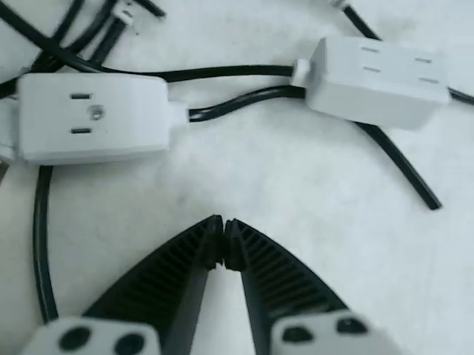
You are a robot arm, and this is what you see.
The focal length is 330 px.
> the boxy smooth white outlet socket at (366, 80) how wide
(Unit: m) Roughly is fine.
about 0.04 metres
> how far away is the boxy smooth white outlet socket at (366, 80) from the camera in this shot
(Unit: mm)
about 150 millimetres
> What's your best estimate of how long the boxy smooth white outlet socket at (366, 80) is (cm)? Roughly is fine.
about 7 centimetres
